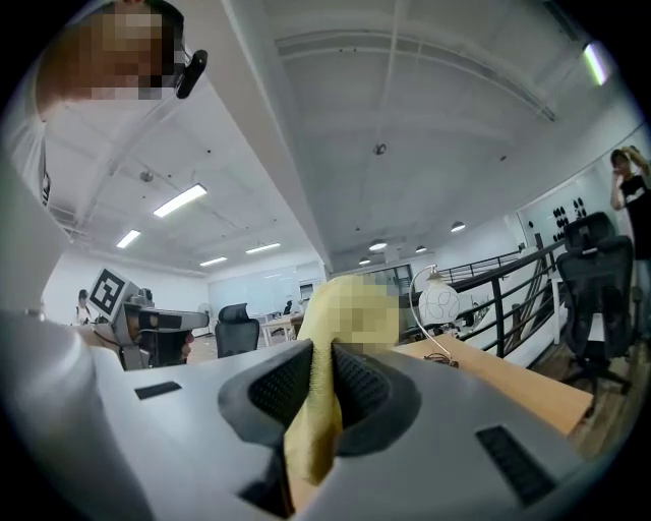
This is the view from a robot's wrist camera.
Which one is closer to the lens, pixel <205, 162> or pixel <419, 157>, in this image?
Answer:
pixel <205, 162>
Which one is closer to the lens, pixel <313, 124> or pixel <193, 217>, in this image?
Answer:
pixel <313, 124>
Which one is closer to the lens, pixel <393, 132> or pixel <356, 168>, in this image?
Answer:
pixel <393, 132>
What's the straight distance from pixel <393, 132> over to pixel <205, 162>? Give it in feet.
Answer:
11.0 ft
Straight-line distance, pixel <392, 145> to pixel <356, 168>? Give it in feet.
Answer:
2.9 ft
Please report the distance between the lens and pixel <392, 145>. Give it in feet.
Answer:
7.8 ft
